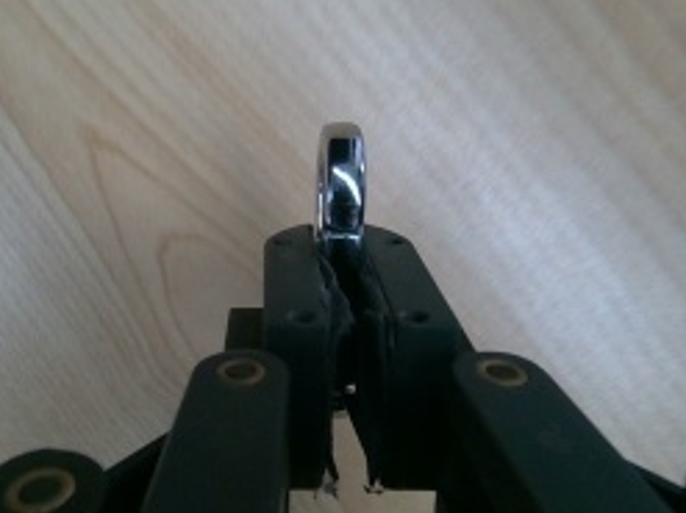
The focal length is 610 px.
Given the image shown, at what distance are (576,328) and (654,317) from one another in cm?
1.8

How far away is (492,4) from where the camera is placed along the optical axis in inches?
5.60

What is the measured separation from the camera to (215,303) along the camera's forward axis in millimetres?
138

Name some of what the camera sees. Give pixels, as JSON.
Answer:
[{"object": "shiny silver ring", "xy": [340, 181]}]

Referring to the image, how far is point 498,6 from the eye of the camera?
0.14 meters

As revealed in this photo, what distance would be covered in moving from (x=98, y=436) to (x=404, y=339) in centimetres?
9.2

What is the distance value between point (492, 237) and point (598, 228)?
0.081 feet

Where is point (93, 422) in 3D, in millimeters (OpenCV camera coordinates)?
(-58, 39, 136)

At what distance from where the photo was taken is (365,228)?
113 mm

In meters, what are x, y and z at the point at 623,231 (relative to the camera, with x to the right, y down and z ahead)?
(0.065, -0.006, 0.147)

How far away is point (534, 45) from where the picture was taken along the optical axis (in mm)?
144

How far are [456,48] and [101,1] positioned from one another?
3.27 inches

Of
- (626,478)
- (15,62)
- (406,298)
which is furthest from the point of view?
(15,62)

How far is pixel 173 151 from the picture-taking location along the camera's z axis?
0.14m

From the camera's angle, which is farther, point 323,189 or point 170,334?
point 170,334

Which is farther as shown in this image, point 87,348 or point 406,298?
point 87,348

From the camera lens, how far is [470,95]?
0.14 m

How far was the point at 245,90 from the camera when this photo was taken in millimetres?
137
